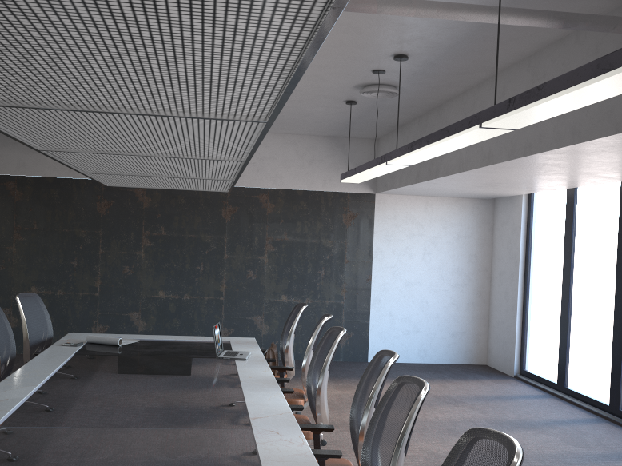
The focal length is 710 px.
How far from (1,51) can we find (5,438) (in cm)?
215

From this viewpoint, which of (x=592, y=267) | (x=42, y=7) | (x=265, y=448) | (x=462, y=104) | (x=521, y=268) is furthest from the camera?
(x=521, y=268)

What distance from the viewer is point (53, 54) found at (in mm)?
2099

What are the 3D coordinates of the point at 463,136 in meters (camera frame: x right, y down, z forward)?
(0.90, -0.57, 4.26)

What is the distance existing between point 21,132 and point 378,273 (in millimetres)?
7470

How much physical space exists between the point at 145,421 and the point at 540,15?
10.7 ft

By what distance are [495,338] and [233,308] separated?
12.9 feet

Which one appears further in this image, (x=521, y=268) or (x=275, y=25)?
(x=521, y=268)

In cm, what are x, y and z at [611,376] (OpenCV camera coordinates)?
(327, 156, 783)

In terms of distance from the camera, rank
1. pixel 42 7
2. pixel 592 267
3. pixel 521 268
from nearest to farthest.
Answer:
1. pixel 42 7
2. pixel 592 267
3. pixel 521 268

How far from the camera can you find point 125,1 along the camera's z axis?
1595 mm

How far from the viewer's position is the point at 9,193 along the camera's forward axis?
9919 millimetres

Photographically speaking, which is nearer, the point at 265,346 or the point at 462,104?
the point at 462,104

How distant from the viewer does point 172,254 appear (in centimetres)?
1025

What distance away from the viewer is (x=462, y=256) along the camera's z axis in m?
10.9

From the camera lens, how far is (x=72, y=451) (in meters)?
3.30

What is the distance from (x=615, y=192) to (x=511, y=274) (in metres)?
2.56

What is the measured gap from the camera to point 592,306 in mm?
8308

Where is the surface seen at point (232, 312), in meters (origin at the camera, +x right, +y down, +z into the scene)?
(-1.16, 1.17, 10.38)

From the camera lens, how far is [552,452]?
20.9 feet

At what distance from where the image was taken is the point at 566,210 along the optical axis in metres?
8.97

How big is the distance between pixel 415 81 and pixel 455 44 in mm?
1316

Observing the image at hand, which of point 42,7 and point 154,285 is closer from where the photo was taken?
point 42,7
